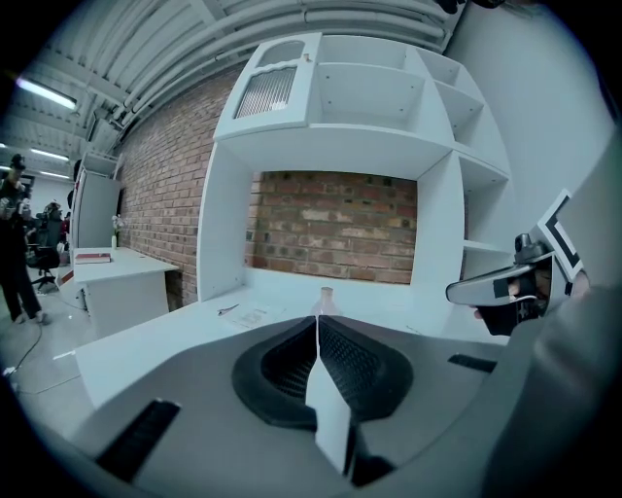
**Figure out whether pixel (218, 182) or pixel (255, 279) is nearer the camera. Answer in JSON.**
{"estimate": "pixel (218, 182)"}

**i need the depth for pixel (222, 311)
Report lengths in inches. Answer in JSON.**
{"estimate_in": 13.8}

**Verify: pixel (386, 126) has smaller depth from the camera than pixel (432, 236). Answer in JSON.**
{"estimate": false}

**If you stretched a string from pixel (255, 279) straight to pixel (299, 258), how long would it be, in inches? Answer in JSON.**
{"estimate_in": 8.4}

**Which has the lower depth value, pixel (298, 311) or pixel (299, 258)? Answer in JSON.**
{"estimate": "pixel (298, 311)"}

**I'm wondering how far pixel (218, 182) is from pixel (386, 126). Report lengths in inches. Answer in JSON.**
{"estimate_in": 28.1}

**Between pixel (222, 311) and pixel (298, 311), what's the distance, in inches? Answer in JSON.**
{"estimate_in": 8.8}

